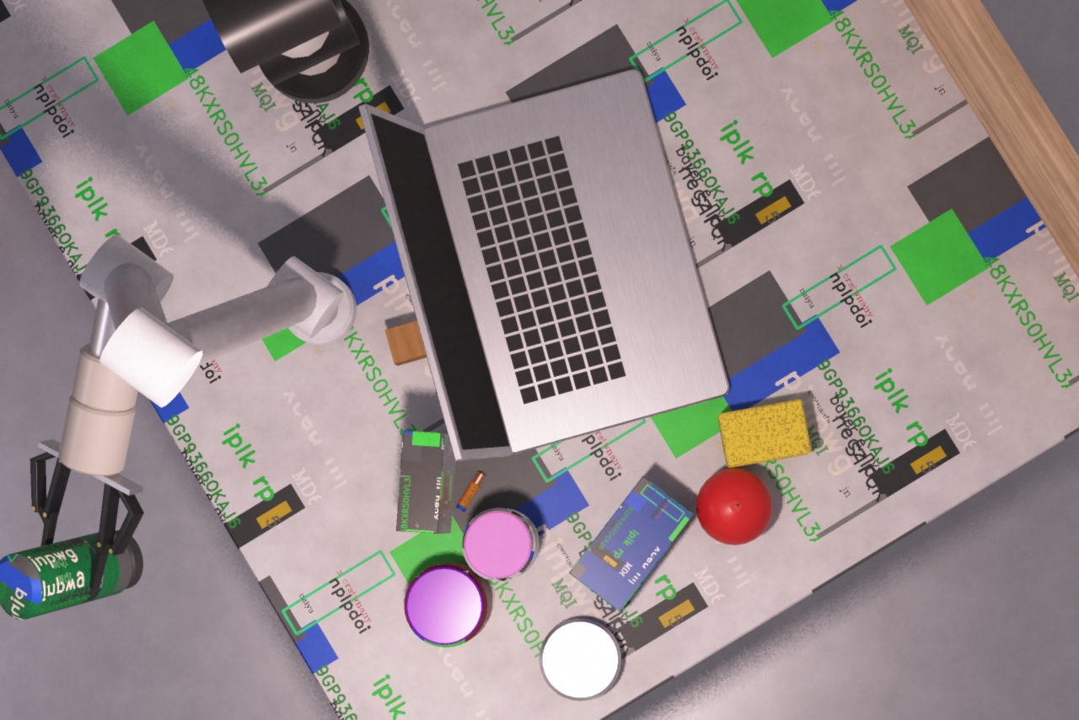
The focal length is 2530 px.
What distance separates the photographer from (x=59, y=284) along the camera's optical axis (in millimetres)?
3541

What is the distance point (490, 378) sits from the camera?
2645 mm

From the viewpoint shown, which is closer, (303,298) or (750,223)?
(303,298)

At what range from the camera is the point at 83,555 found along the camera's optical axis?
2.337m

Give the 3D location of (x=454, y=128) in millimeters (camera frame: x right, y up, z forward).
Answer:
(-89, 244, 2676)

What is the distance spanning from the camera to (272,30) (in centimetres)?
215.9

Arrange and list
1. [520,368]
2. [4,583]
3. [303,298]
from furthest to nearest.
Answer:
[520,368] > [303,298] > [4,583]

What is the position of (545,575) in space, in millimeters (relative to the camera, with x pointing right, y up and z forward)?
(7, -225, 2653)

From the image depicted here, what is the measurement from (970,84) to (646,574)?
603 mm

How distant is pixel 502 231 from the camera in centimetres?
266.5

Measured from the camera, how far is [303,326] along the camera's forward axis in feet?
8.231

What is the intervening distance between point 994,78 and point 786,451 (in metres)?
0.434

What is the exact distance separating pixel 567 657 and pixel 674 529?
0.176 metres

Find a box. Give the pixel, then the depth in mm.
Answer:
(630, 544), 2577 mm

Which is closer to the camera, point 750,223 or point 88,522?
point 750,223

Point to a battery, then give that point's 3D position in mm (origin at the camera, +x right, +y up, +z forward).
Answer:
(470, 491), at (-72, -138, 2652)

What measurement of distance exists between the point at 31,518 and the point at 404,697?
3.429 ft

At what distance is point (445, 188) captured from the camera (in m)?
2.672

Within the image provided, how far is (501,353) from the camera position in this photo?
2658 millimetres
